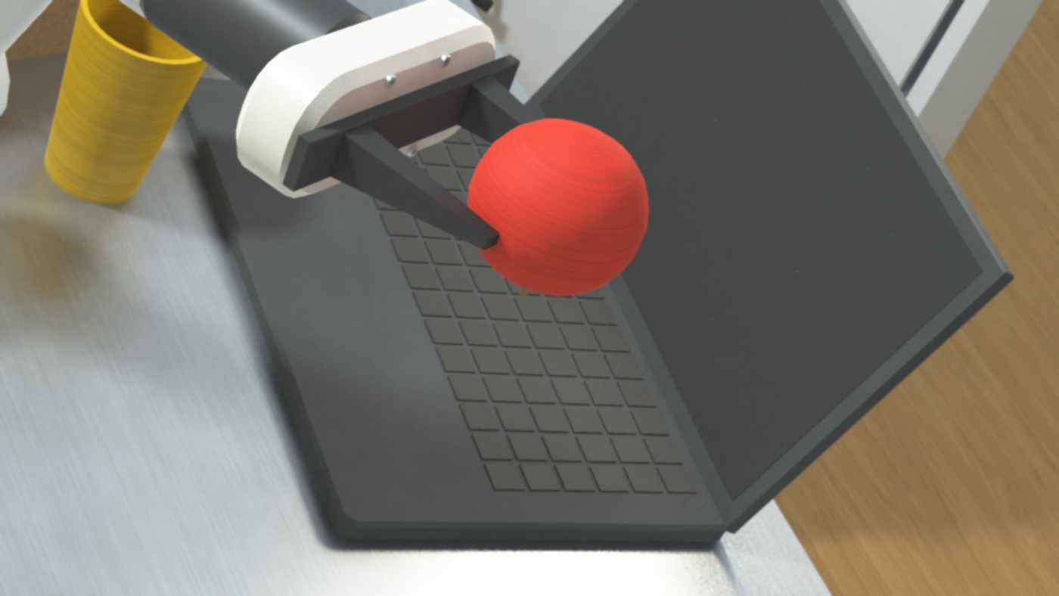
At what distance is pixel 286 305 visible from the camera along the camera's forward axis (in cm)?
135.9

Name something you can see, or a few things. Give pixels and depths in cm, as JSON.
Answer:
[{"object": "laptop", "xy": [653, 364], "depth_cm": 143.0}]

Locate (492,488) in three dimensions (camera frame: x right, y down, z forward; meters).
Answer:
(-0.017, 0.089, 1.320)

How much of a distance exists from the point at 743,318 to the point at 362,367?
0.192 meters

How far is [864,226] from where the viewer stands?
135.7 cm

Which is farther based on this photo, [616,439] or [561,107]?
[561,107]

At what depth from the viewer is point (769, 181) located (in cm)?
141.0

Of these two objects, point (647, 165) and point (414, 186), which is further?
point (647, 165)

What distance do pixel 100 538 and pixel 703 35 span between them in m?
0.444

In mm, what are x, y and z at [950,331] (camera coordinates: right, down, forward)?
(194, 15, 1309)

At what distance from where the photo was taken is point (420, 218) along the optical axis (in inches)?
39.00

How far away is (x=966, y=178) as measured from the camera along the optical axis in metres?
3.208

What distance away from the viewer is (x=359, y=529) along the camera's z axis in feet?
4.170

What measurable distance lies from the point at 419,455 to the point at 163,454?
0.122 m

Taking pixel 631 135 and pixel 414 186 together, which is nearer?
pixel 414 186

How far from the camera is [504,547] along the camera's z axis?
131.2 centimetres

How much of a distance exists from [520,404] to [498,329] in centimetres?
5.0

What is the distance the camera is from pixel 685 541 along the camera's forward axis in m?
1.361
